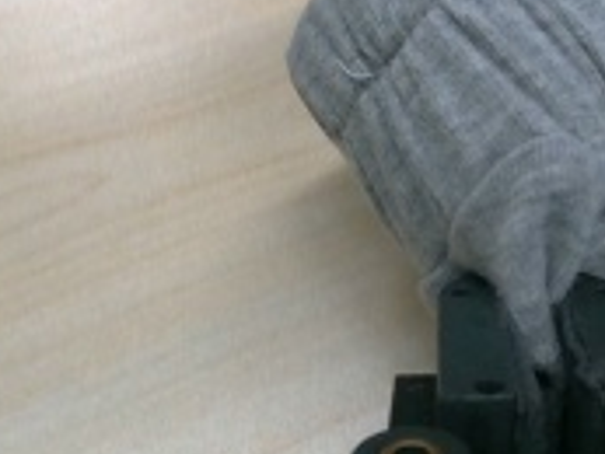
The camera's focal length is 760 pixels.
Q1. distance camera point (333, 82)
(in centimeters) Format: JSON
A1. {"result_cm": 11.4}

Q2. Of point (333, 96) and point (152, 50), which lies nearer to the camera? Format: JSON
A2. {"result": "point (333, 96)"}

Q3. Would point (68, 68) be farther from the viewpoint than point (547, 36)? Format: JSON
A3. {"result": true}

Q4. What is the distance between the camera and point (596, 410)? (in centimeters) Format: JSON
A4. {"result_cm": 7.4}

